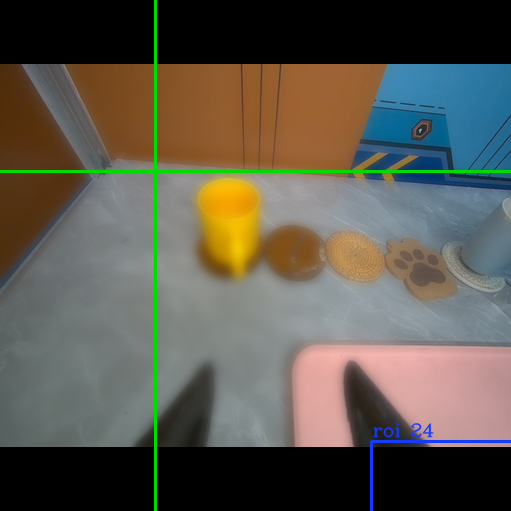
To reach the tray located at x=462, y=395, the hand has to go right.
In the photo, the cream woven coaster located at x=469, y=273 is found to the right of the gripper.
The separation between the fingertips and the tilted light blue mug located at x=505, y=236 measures 40.1 cm.
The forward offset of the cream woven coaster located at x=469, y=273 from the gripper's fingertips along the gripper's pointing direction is 26.1 cm.
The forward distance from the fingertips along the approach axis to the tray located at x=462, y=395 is 10.0 cm.
